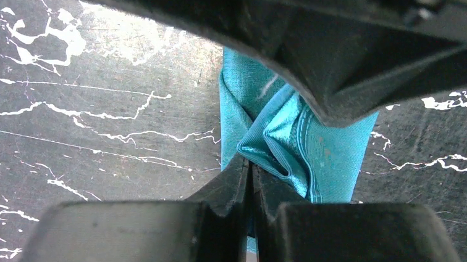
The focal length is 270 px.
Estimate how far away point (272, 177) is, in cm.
10.1
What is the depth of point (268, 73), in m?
0.138
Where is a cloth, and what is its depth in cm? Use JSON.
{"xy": [309, 153], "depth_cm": 12.1}
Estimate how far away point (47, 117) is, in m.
0.159
